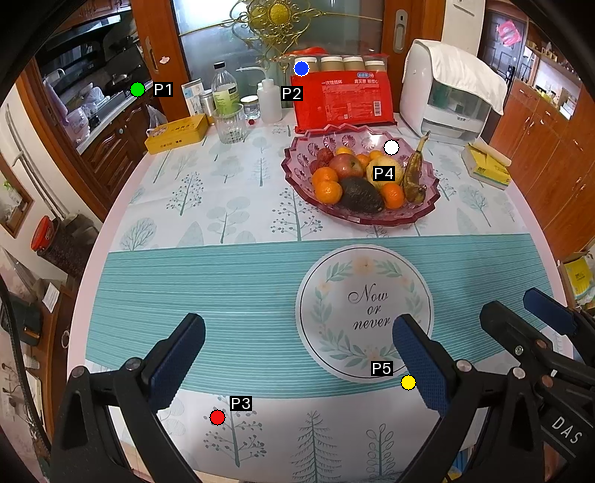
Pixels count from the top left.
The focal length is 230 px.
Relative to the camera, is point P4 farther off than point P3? yes
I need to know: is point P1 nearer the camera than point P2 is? no
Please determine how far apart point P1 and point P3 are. 2163 mm
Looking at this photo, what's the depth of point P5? 240 mm
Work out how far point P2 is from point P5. 639 mm
